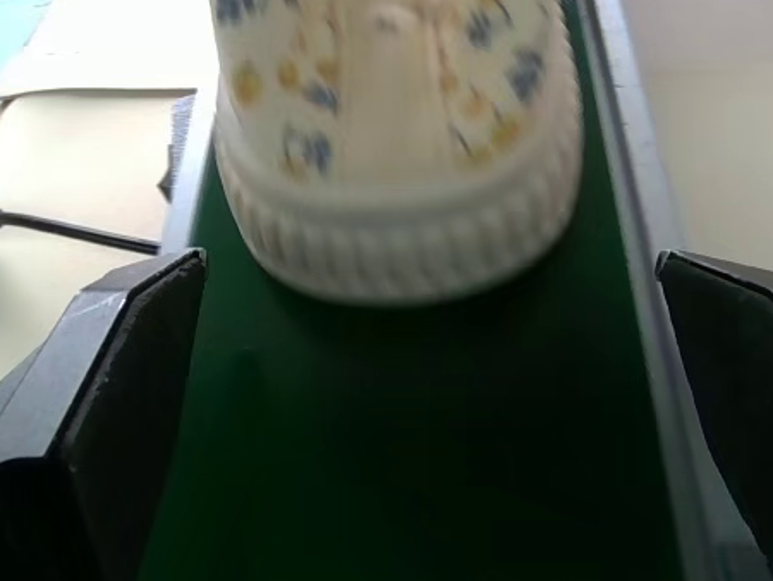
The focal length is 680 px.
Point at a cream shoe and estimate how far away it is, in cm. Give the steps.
Location: (392, 66)
Edge pixels: (220, 69), (567, 50)
Apparent size = sqrt((567 - 220)^2 + (69 - 50)^2) = 348 px
Actual size: about 5.7 cm
Depth = focal length * actual size / apparent size = 680 * 5.7 / 348 = 11.1 cm
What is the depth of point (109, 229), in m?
0.221
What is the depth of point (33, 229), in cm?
22.0
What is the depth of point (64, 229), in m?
0.218
